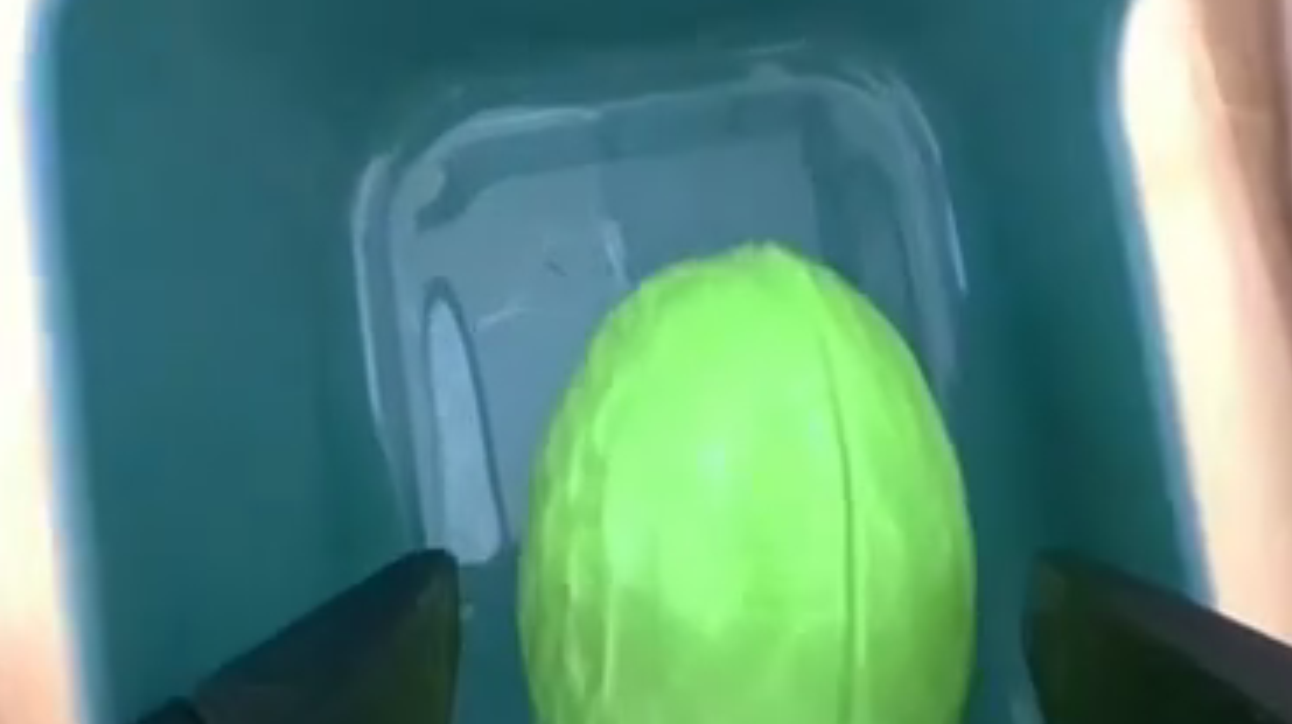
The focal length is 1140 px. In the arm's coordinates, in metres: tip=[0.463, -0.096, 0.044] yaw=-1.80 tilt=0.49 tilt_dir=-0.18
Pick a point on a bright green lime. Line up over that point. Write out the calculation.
Bright green lime: at (747, 606)
Going straight down, the gripper lands at: (755, 610)
Error right in the image ≈ -0.001 m
Error up in the image ≈ 0.001 m
Image right, in the arm's axes = (cos(yaw), sin(yaw)) = (cos(-1.80), sin(-1.80)) = (-0.227, -0.974)
Image up, in the arm's axes = (-sin(yaw), cos(yaw)) = (0.974, -0.227)
Move = error right × image right + error up × image up = -0.001 × (-0.227, -0.974) + 0.001 × (0.974, -0.227) = (0.001, 0.001) m
Target = tip + move = (0.463, -0.096) + (0.001, 0.001) = (0.464, -0.095) m
Length of the move = √(0.001² + 0.001²) = 0.001 m
Lined up before moving (within 0.02 m)? 0.001 < 0.02, so yes
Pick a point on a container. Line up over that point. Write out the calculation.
Container: at (418, 106)
Going straight down, the gripper lands at: (755, 610)
Error right in the image ≈ -0.042 m
Error up in the image ≈ 0.065 m
Image right, in the arm's axes = (cos(yaw), sin(yaw)) = (cos(-1.80), sin(-1.80)) = (-0.227, -0.974)
Image up, in the arm's axes = (-sin(yaw), cos(yaw)) = (0.974, -0.227)
Move = error right × image right + error up × image up = -0.042 × (-0.227, -0.974) + 0.065 × (0.974, -0.227) = (0.073, 0.026) m
Target = tip + move = (0.463, -0.096) + (0.073, 0.026) = (0.536, -0.070) m
Length of the move = √(0.073² + 0.026²) = 0.077 m
Lined up before moving (within 0.02 m)? 0.077 ≥ 0.02, so no
